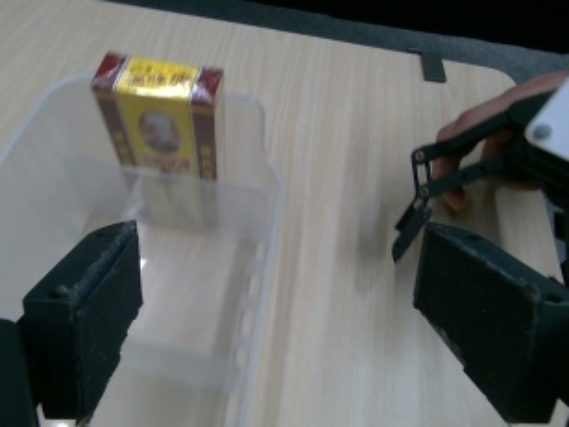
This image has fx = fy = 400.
### If this photo were flipped left-to-right, on which side would the box seen at x=157, y=97 appear, right or left?
right

### Which side of the frame, left or right, is free of the container seen at x=60, y=189?
right

### In photo terms, if a rope tied to the box seen at x=157, y=97 is pulled rightwards, does the box seen at x=157, y=97 move toward the centre or away from the centre?
toward the centre

